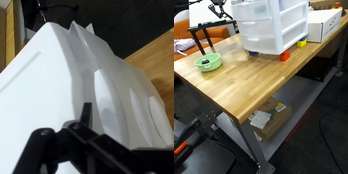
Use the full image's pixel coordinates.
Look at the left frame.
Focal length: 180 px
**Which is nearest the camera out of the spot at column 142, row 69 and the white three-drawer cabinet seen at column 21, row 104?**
The white three-drawer cabinet seen at column 21, row 104

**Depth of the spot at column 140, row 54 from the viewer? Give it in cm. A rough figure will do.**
48 cm

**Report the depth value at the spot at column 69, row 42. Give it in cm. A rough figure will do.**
22 cm

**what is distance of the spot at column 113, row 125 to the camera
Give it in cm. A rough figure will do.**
16 cm

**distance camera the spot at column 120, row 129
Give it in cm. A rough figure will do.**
15 cm

